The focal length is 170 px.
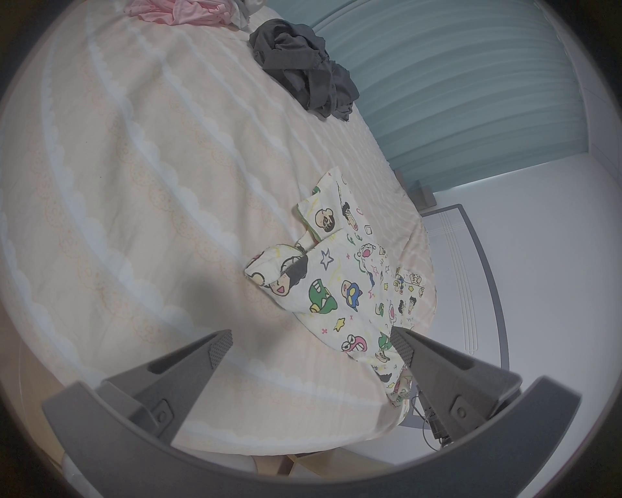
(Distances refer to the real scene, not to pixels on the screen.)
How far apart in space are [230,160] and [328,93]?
1.028ft

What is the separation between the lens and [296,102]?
0.303 meters

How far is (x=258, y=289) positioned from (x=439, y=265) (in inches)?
44.95

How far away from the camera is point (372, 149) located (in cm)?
78.5

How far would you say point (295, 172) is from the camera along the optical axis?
9.16 inches

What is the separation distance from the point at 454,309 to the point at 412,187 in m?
1.246

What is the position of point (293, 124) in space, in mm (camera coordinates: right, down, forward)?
(-29, -230, 266)

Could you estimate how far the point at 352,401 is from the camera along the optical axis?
0.229 metres

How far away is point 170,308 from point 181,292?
0.014 meters

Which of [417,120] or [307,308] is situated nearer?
[307,308]

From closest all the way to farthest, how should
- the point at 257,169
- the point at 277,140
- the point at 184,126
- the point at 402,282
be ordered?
the point at 184,126 → the point at 257,169 → the point at 277,140 → the point at 402,282

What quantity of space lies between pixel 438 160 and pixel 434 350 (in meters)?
1.783

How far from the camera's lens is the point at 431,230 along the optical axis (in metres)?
1.107

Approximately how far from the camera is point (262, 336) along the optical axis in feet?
0.495

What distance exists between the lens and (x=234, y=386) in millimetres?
114

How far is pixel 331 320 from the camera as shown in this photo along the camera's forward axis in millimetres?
202

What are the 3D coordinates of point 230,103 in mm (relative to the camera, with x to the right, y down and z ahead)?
(-106, -196, 169)

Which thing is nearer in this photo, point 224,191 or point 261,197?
point 224,191

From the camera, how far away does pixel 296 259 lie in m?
0.173

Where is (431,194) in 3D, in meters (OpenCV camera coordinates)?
(1.128, -0.503, 1.307)

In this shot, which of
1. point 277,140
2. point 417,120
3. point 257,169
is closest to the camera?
point 257,169

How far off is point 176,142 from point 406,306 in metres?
0.637

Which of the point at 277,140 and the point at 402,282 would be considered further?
the point at 402,282
